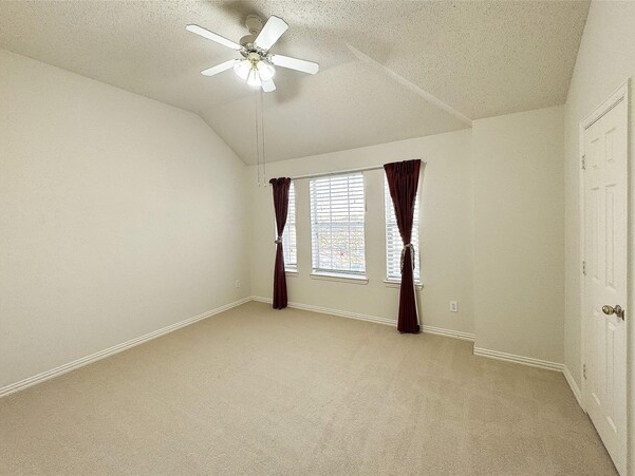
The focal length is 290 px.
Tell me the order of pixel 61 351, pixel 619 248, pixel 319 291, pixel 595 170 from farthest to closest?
pixel 319 291 → pixel 61 351 → pixel 595 170 → pixel 619 248

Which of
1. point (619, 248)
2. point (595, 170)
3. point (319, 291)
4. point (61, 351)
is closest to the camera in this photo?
point (619, 248)

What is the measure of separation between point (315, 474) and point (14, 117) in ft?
11.8

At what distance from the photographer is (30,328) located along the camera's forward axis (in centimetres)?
255

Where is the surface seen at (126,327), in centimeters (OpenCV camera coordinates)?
(-217, 102, 324)

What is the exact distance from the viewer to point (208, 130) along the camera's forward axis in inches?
166

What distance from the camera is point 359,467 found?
1592 mm

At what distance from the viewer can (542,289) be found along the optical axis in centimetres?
257

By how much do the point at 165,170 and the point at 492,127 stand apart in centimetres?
375

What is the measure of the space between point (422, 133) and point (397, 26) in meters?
1.49

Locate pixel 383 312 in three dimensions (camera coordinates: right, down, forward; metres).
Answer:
(0.88, 1.00, 3.82)

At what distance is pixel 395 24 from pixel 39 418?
12.7ft

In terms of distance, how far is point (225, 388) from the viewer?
240 centimetres

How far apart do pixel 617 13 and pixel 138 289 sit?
4.47 metres

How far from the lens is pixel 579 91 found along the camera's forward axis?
2.06 metres

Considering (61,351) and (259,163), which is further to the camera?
(259,163)

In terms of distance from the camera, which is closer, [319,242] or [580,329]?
[580,329]

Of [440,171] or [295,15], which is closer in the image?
[295,15]

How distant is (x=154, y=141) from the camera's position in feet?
11.6

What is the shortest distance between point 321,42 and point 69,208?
2831 millimetres

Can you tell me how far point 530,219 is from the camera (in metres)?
2.58

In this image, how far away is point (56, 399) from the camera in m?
2.31

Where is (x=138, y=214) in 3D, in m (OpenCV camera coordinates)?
(-2.11, -0.28, 3.38)
